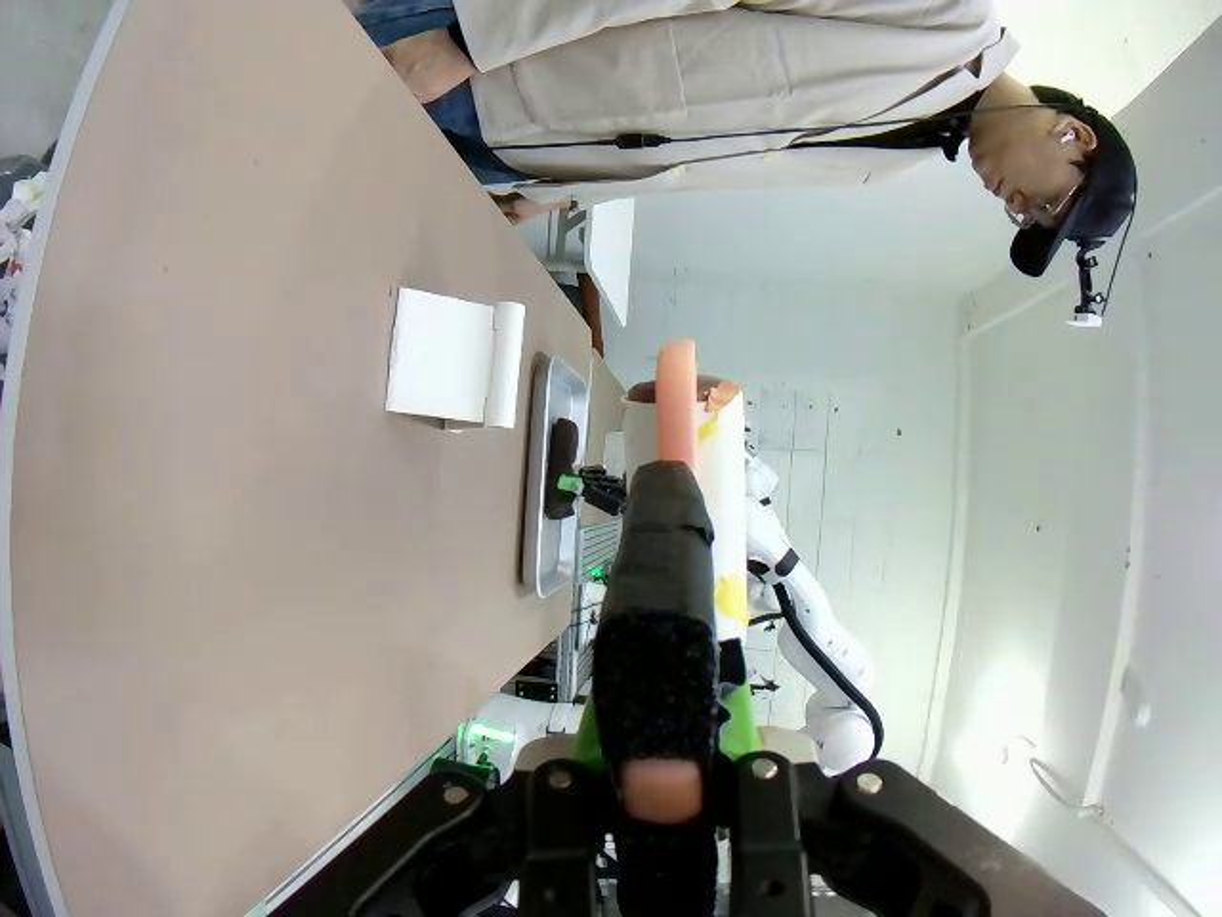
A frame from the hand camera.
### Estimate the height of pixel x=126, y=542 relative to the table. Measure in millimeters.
0

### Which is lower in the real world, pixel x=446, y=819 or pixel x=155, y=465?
pixel x=155, y=465

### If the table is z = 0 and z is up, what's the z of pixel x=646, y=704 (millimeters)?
252

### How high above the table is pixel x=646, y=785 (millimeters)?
253

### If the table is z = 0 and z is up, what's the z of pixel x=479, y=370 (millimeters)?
60

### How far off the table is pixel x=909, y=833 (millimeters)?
293

